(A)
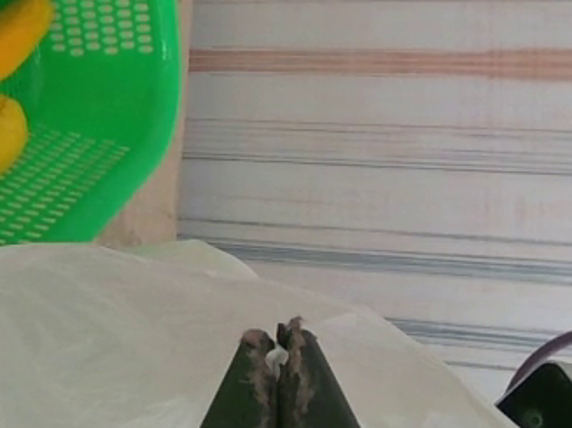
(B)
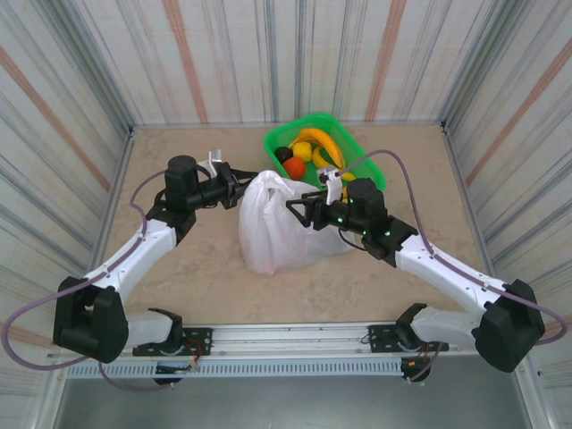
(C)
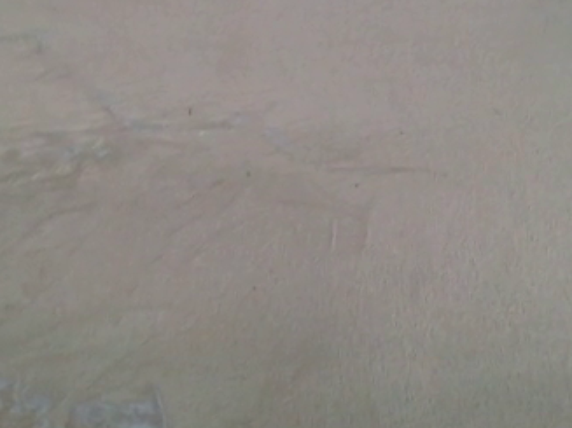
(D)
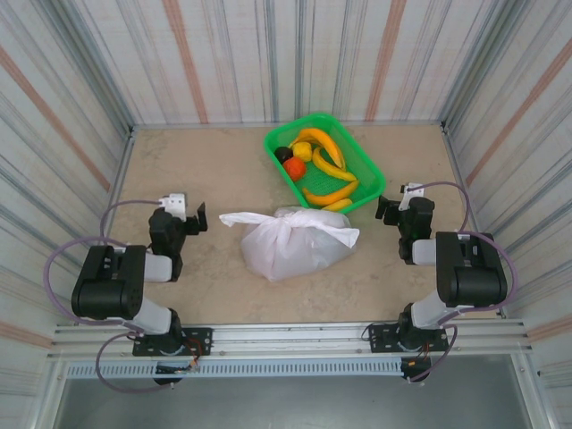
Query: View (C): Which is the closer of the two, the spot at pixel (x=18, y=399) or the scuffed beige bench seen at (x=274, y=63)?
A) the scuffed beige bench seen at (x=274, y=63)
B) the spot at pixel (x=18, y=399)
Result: B)
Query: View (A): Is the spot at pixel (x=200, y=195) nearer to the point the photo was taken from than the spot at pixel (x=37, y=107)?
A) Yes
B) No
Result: B)
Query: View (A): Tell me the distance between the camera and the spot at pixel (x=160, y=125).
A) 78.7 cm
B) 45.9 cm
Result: B)
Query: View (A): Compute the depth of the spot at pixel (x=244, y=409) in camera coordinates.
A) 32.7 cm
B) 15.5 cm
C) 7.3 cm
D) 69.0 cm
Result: C)
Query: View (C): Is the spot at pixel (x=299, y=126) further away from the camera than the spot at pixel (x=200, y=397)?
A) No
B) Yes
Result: B)
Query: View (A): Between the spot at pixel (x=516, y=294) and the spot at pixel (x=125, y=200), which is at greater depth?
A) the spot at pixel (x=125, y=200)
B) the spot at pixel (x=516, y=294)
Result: B)
